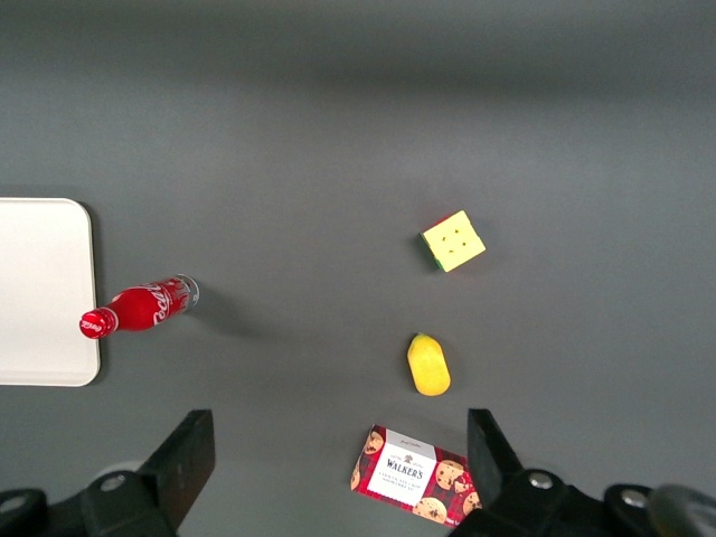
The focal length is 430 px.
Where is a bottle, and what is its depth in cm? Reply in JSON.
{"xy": [140, 308], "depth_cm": 44.5}
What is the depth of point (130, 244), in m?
0.60
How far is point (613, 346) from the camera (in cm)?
59.0
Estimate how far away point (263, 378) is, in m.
0.61
